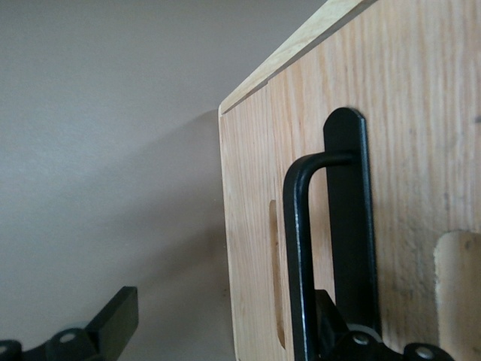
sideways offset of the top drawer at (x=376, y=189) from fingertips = right by 7.2 centimeters
